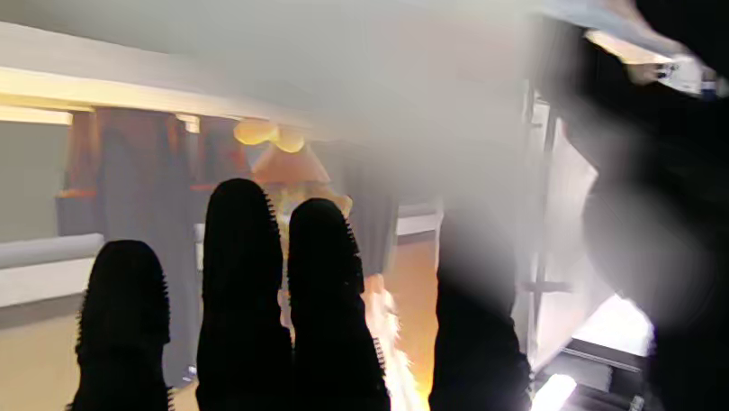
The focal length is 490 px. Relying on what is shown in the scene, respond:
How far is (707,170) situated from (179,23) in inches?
16.75

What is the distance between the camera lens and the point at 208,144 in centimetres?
47.0

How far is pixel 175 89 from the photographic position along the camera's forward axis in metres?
0.44

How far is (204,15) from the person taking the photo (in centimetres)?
47.3

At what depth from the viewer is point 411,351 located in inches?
29.82

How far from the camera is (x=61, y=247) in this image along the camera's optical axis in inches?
14.38

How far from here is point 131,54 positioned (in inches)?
16.30

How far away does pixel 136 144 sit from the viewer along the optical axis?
414 millimetres

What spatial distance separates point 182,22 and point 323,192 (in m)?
0.24

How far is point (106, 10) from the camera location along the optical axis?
39.7 centimetres

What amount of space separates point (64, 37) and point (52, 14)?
17 millimetres

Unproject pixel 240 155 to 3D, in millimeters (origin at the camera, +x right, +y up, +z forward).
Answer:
(-127, 51, 499)

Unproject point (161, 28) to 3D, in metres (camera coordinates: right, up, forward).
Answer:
(-0.181, 0.157, 0.436)

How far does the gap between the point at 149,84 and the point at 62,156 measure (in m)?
0.10

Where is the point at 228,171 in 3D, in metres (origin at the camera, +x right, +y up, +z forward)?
(-0.136, 0.033, 0.485)

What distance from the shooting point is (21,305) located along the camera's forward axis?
0.34 metres

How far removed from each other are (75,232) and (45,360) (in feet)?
0.33
